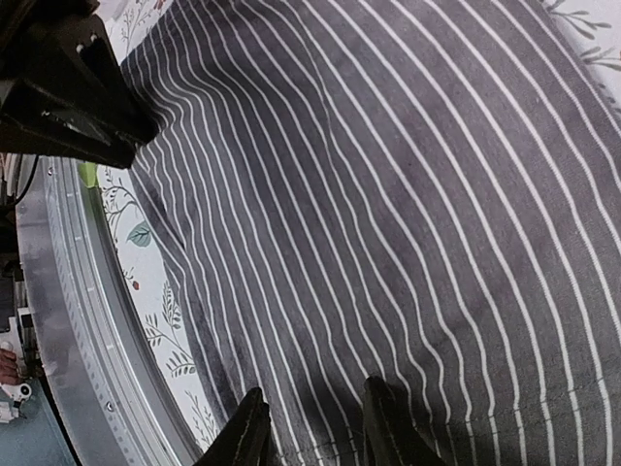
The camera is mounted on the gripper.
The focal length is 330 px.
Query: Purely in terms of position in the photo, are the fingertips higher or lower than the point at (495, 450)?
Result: higher
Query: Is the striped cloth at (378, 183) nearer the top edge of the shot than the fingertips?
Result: yes
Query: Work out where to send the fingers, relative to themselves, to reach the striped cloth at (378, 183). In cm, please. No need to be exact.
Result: right: 2 centimeters, up: 6 centimeters, forward: 3 centimeters
